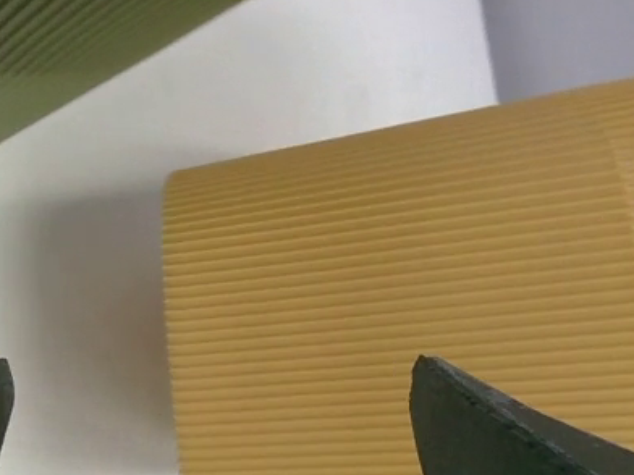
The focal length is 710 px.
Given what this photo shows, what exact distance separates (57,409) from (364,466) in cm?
22.3

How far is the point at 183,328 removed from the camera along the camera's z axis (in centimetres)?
30.8

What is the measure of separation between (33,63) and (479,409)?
18.5cm

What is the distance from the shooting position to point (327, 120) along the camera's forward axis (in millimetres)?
665

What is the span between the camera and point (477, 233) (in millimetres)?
302

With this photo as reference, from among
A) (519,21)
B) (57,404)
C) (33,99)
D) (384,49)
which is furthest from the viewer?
(519,21)

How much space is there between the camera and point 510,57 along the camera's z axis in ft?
3.202

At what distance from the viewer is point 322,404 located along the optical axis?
0.966 ft

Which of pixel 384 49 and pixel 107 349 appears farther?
pixel 384 49

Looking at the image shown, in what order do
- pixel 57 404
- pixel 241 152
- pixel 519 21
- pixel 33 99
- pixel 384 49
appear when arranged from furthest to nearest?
1. pixel 519 21
2. pixel 384 49
3. pixel 241 152
4. pixel 57 404
5. pixel 33 99

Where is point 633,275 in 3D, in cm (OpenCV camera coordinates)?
(11.7, 1.5, 28.6)

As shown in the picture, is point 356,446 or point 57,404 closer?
point 356,446

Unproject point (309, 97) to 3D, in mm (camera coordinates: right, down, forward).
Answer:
(-9, -124, 654)

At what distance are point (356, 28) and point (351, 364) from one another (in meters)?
0.504

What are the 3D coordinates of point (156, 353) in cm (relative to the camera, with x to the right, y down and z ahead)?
(-11.2, 8.1, 47.9)

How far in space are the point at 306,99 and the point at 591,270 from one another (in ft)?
1.315

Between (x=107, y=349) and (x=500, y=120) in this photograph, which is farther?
(x=107, y=349)

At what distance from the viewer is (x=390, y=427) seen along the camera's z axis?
289 mm

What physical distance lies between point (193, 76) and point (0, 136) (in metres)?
0.247

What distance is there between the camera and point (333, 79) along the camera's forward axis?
2.244 ft

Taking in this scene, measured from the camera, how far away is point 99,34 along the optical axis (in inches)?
8.63

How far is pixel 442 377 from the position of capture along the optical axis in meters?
0.132

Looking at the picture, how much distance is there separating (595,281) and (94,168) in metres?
0.323
